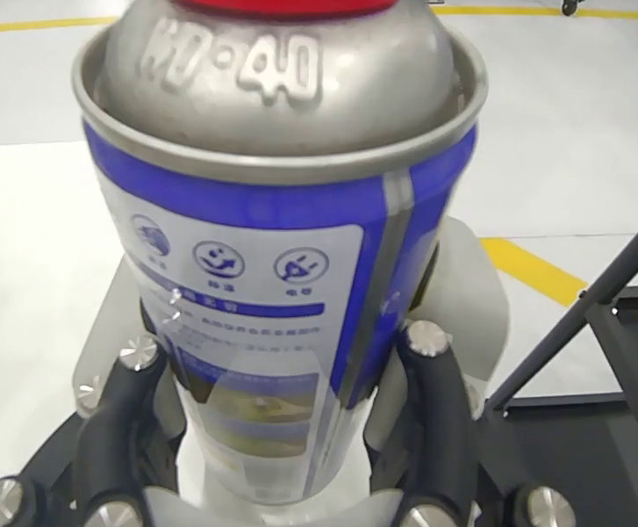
Depth check: which is nearer the camera, the point at 54,54 or the red-capped spray can at 277,194? Answer in a sentence. -> I'd say the red-capped spray can at 277,194.
Along the viewing direction, how far away is the point at 275,321? Answer in a sentence. -> It's 6.9 cm away.
Report the depth value at the point at 233,84. Tell me briefly. -> About 5.1 cm from the camera.
How do the point at 579,379 and the point at 347,10 compare, which is closer to the camera? Answer in a sentence. -> I'd say the point at 347,10.
What is the direct line distance between the red-capped spray can at 277,194 and the point at 6,328? Tell me briefly. -> About 23.2 cm, straight-line.
What's the distance between the point at 54,54 and the point at 579,379? Tell me briefly. -> Straight line: 220.5 cm.
Give me the depth of the point at 6,328. Answer in a sentence. -> I'd estimate 21.1 cm.
